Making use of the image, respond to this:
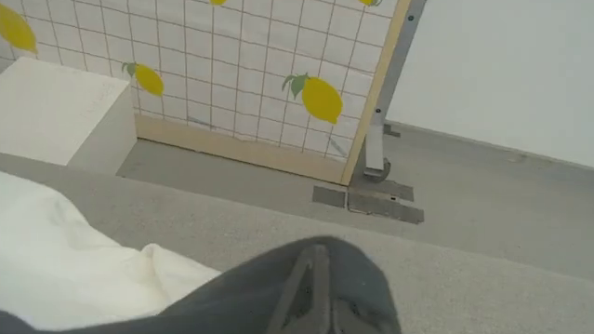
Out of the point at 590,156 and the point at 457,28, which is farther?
the point at 590,156

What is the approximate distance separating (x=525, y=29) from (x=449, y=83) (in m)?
0.177

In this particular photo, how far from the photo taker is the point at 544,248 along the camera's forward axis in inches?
38.09

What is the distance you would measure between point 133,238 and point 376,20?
564 millimetres

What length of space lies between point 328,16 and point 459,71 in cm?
35.8

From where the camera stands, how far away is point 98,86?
91.0 cm

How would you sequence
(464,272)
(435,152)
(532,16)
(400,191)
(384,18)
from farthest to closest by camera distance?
(435,152)
(400,191)
(532,16)
(384,18)
(464,272)

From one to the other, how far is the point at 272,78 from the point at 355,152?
22.7 cm

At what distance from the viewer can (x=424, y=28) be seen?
943mm

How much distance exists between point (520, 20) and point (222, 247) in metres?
0.793

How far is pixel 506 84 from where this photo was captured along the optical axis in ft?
3.248

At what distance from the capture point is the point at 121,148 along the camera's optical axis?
951 millimetres

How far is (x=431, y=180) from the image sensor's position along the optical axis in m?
1.079

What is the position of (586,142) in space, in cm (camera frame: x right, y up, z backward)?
(67.4, 5.7, -104.7)

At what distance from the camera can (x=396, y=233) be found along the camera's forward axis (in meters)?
0.931

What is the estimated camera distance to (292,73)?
2.843ft

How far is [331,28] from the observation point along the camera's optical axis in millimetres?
799

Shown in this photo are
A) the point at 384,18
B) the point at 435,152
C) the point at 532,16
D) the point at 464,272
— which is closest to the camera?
the point at 464,272

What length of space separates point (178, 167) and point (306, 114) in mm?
299

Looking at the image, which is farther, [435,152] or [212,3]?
[435,152]

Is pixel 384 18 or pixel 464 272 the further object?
pixel 384 18

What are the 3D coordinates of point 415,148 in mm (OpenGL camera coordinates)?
(301, 45, -1165)

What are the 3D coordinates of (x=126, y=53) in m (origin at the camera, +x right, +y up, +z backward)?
(-0.319, 0.211, -0.897)
